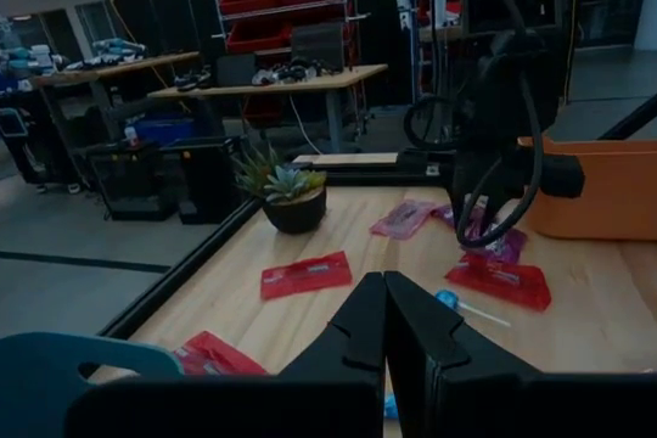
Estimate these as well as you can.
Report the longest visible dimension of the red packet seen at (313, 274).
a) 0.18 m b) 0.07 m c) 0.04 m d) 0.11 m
d
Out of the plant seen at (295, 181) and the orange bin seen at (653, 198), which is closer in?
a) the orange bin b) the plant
a
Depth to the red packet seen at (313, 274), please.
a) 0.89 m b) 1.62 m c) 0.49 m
c
